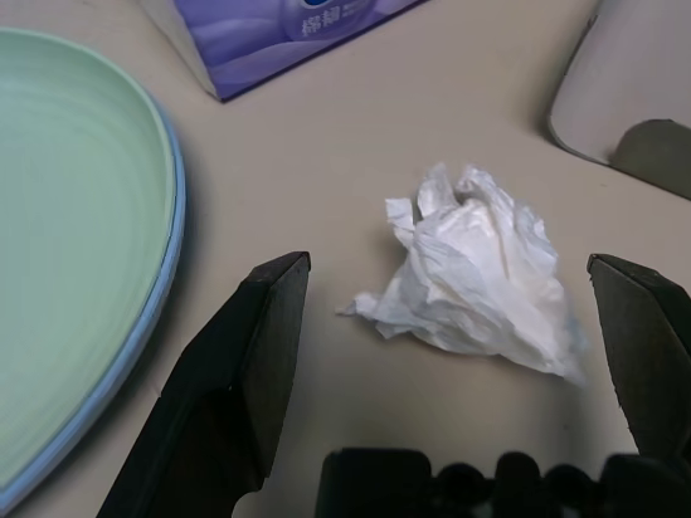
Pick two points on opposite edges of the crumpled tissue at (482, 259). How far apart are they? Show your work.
Actual size ~ 4.8 cm
Edge pixels: (459, 354), (500, 187)
Size in pixels = sqrt((500 - 459)**2 + (354 - 187)**2) = 172 px
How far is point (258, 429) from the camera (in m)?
0.083
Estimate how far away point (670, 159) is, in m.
0.164
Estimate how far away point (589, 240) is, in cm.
16.4
